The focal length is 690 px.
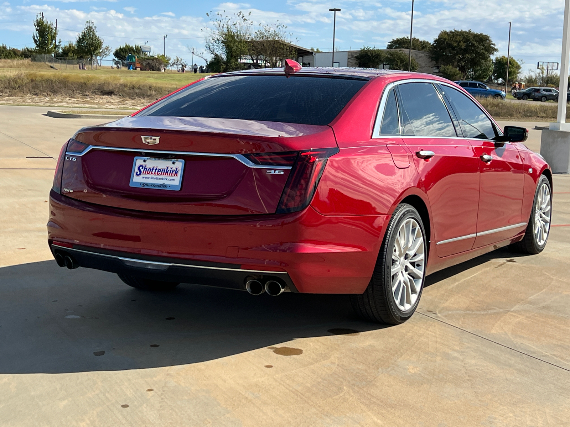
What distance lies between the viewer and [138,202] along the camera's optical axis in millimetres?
3611

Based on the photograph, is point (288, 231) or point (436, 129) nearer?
point (288, 231)

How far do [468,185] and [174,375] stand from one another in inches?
102

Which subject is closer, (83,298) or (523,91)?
(83,298)

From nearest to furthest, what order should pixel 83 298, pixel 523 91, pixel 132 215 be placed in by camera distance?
pixel 132 215, pixel 83 298, pixel 523 91

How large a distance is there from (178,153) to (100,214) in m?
0.58

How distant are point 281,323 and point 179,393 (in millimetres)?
1181

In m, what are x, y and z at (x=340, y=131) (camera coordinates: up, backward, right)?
(0.45, -3.75, 0.30)

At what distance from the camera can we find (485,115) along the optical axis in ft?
18.4

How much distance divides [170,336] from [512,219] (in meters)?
3.19

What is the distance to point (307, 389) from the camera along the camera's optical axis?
318 centimetres

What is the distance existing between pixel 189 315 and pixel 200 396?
1.29 meters

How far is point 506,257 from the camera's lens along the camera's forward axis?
20.9 feet

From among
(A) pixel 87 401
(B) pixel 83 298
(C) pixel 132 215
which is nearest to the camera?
(A) pixel 87 401

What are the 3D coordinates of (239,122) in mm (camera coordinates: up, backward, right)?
(497, -3771, -249)

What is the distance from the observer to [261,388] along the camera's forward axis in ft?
10.4

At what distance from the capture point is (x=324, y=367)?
11.3 ft

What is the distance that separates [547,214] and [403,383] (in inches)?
154

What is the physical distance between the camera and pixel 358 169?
145 inches

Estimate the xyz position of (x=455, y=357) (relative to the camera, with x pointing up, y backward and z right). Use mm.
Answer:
(-768, -3662, 906)

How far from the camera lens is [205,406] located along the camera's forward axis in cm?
295

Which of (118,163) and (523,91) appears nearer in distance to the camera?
(118,163)

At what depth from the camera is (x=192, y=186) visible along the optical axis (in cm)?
350
